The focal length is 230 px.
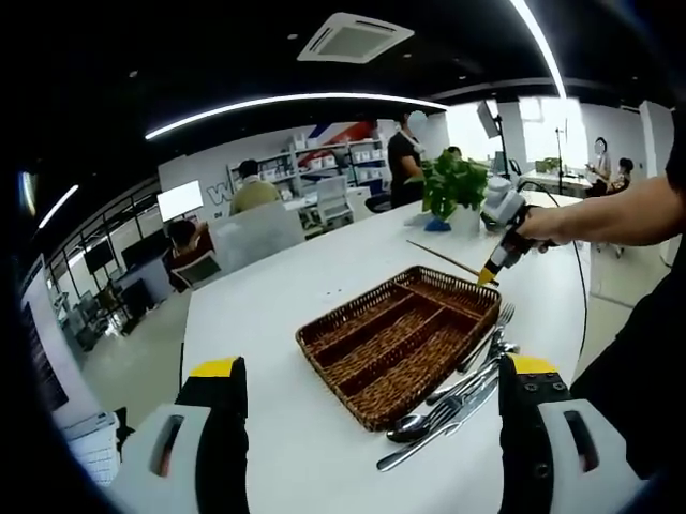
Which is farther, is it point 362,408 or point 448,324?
point 448,324

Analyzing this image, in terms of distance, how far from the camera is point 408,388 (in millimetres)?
312

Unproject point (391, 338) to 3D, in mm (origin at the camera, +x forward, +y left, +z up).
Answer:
(419, -54, -146)

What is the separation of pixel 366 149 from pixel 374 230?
4490mm

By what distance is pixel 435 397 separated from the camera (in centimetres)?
28.5

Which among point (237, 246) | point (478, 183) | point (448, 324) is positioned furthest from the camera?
point (237, 246)

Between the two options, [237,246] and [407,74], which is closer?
[237,246]

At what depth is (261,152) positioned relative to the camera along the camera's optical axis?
379.0 centimetres

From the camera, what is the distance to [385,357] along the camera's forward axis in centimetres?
34.4

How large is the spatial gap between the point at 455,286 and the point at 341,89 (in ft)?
14.20

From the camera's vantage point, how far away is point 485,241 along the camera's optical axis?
75.3 centimetres

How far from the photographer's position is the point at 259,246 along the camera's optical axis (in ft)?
3.61

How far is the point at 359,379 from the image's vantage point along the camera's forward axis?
0.32 meters

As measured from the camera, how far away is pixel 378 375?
1.115 ft

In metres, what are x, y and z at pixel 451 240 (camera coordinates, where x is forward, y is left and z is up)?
(0.822, -0.337, 0.088)

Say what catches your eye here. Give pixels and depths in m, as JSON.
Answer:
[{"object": "table", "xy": [279, 311], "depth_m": 0.593}, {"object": "wicker tray", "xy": [369, 388], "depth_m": 0.326}, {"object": "stick", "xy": [436, 254], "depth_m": 0.737}]

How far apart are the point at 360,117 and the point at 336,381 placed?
5.48 metres

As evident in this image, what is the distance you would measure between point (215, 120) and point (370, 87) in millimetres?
3024
